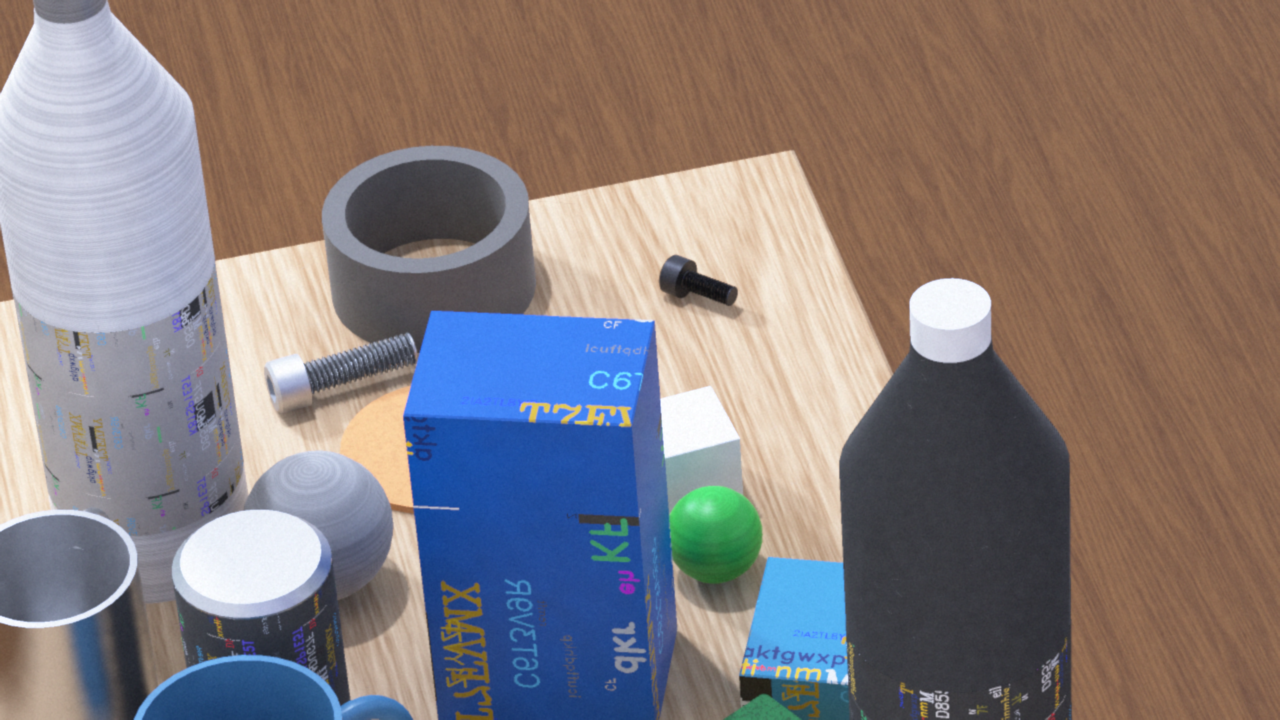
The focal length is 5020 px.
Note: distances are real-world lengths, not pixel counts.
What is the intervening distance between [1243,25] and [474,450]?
1.727 m

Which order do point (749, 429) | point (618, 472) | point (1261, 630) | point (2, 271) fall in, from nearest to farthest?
point (618, 472) < point (749, 429) < point (1261, 630) < point (2, 271)

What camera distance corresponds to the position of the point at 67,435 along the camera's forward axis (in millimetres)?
2174

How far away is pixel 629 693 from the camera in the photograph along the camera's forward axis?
2.126 m

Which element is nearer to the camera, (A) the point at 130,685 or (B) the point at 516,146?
(A) the point at 130,685

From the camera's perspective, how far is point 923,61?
3665 millimetres

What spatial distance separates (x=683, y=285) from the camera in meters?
2.365

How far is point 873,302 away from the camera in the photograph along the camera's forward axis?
345.2 cm

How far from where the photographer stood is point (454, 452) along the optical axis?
2053mm

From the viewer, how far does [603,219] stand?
2422 millimetres

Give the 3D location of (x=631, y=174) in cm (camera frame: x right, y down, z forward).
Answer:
(-0.6, -13.2, 358.1)

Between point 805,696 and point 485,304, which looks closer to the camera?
point 805,696

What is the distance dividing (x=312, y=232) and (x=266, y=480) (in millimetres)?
1365

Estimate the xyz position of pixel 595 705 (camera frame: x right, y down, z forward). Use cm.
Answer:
(-1.9, 14.7, 213.3)

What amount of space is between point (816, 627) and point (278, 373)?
1.020ft

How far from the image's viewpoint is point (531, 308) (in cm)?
237.2

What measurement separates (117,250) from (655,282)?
36.0 centimetres

